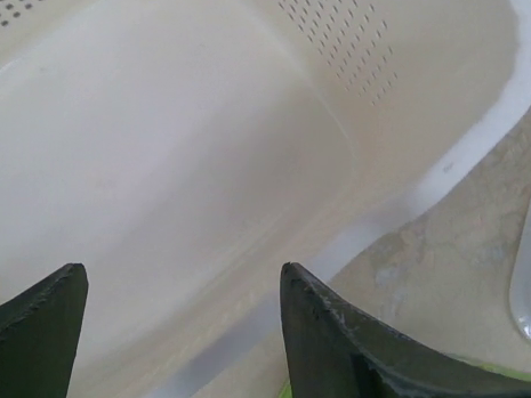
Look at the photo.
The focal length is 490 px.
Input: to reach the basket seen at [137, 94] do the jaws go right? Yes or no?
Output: no
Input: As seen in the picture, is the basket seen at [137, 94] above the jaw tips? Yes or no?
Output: Yes.
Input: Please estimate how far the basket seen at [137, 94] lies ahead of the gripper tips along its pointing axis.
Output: I'd say 0.223m.
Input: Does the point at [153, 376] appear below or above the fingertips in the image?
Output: The point at [153, 376] appears below the fingertips in the image.
